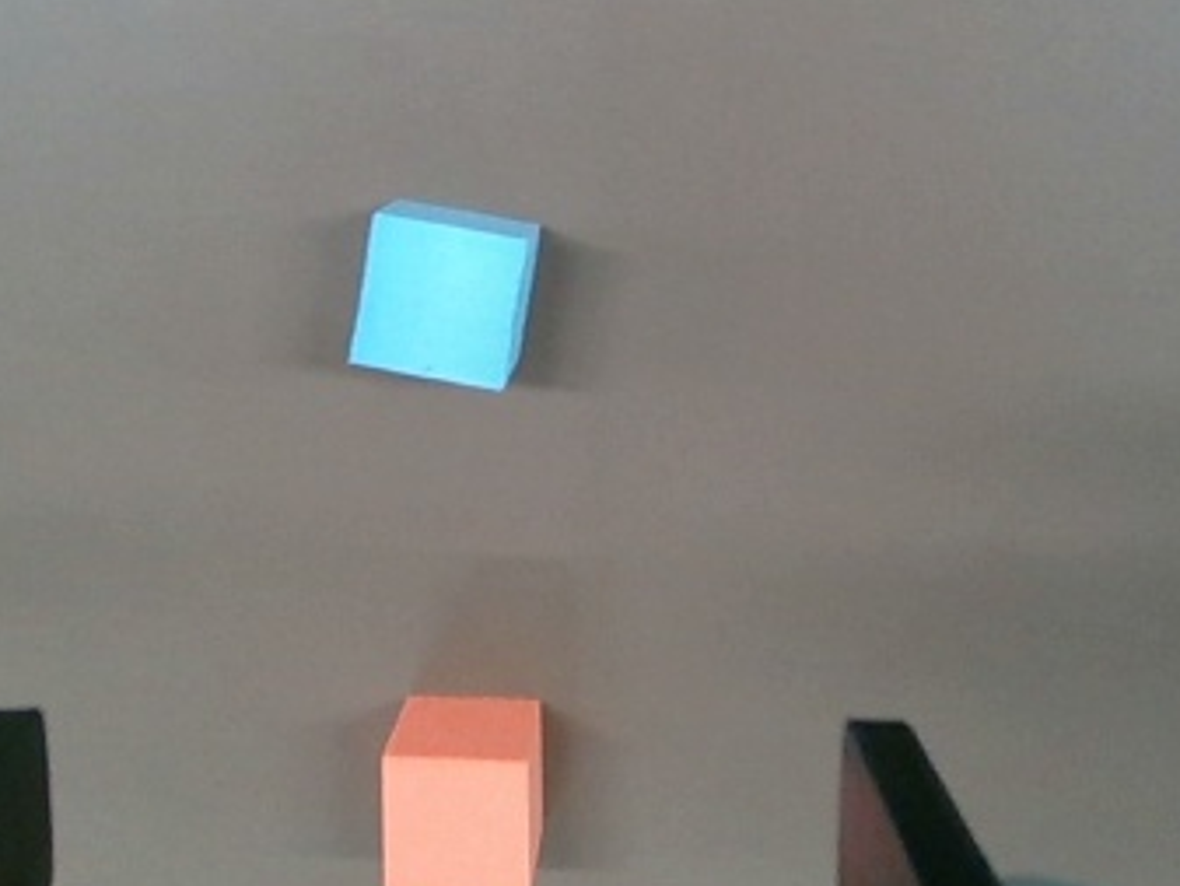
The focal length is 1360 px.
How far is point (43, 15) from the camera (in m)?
0.577
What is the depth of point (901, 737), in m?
0.140
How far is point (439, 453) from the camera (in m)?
0.591
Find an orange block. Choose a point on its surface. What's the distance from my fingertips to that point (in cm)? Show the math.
Where the fingertips would meet: at (458, 751), depth ≈ 16.4 cm
Orange block: at (463, 751), depth ≈ 55.8 cm
Ahead = object depth - fingertip depth = 55.8 - 16.4 = 39.4 cm
Right of the fingertips ≈ -2.4 cm
Down from the fingertips ≈ 14.4 cm
Straight-line distance = √(ahead² + right² + down²) = √(39.4² + (-2.4)² + 14.4²) = 42.0 cm
